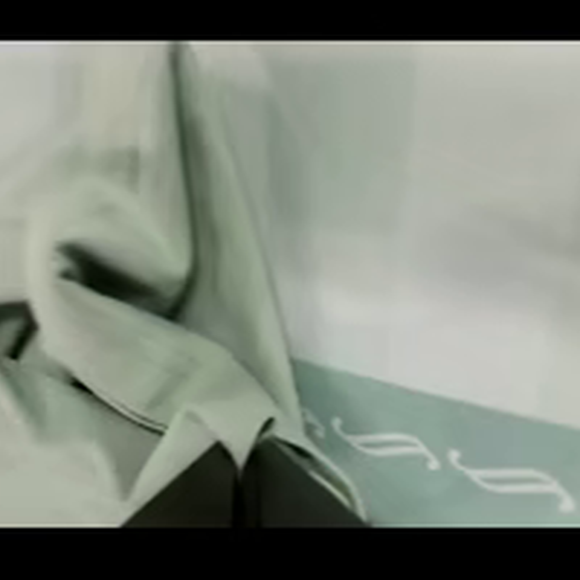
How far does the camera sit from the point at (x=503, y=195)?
Approx. 15.8 centimeters.
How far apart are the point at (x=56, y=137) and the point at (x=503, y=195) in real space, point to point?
Approx. 14.3 centimeters.
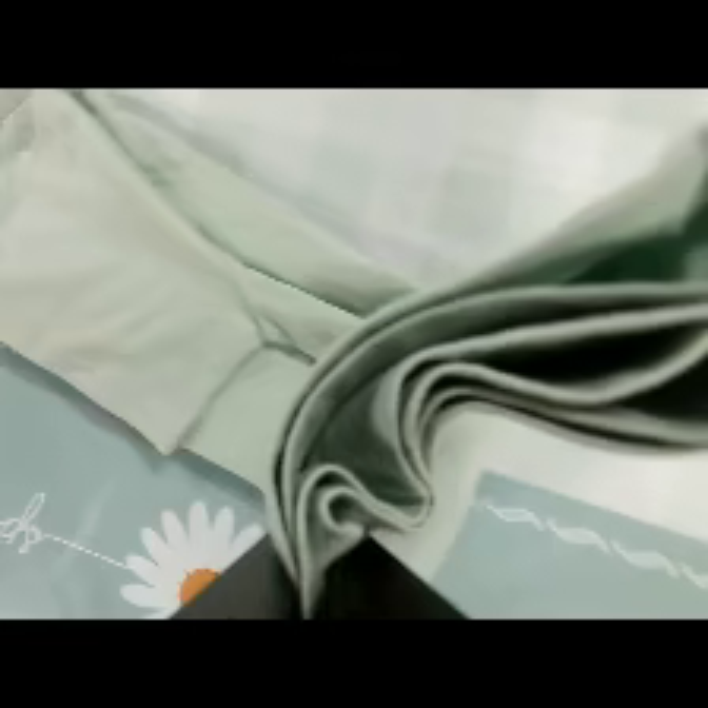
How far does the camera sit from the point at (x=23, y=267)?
Approx. 46.8 centimeters.
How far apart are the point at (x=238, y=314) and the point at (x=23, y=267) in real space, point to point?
Approx. 15.1 centimeters.
